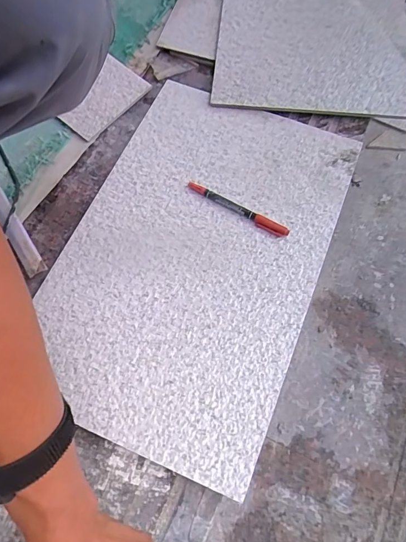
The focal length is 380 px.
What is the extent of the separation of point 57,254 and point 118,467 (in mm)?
263

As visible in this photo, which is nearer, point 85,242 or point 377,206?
point 85,242

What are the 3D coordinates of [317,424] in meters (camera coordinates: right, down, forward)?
(0.181, 0.242, 0.596)

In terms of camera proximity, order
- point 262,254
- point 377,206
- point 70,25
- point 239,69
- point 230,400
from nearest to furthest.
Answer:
point 70,25 < point 230,400 < point 262,254 < point 239,69 < point 377,206

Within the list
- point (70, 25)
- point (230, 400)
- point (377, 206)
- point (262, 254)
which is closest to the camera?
point (70, 25)

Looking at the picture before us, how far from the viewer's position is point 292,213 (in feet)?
1.639

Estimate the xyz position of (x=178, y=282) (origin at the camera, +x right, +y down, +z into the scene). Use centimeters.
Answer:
(-3.0, 1.4, 45.9)

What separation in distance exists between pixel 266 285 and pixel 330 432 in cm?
29.7

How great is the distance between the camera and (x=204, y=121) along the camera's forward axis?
57.7 cm

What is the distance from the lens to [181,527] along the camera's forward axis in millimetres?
371

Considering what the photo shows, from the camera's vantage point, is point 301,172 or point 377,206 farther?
point 377,206

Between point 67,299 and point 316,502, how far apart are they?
1.509ft

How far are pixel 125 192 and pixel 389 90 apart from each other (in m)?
0.407

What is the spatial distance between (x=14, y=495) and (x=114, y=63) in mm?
617

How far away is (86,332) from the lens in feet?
1.426

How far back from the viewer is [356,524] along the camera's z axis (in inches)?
21.41

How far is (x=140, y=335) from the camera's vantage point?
0.434 meters

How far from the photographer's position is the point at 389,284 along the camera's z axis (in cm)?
68.7

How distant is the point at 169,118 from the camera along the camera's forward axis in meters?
0.583

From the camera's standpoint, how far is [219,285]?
1.505 ft

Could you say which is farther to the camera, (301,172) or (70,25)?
(301,172)

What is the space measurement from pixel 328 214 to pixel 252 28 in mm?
390

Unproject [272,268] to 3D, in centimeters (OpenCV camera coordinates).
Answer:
(8.5, -0.3, 46.7)
